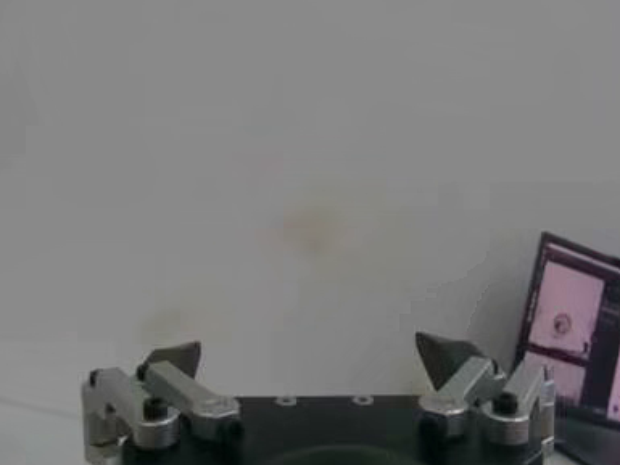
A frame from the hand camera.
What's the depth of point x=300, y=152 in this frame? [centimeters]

74.9 cm

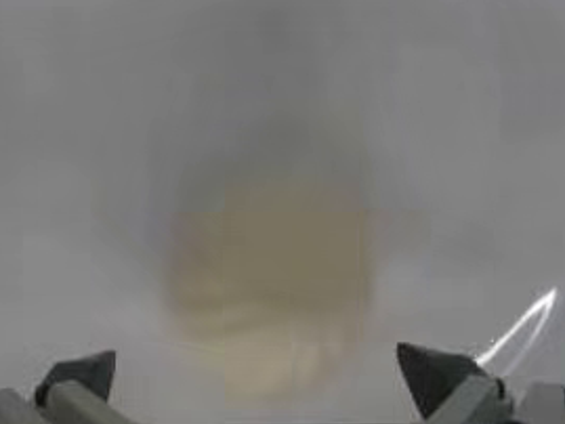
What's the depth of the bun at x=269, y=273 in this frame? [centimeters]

27.4 cm

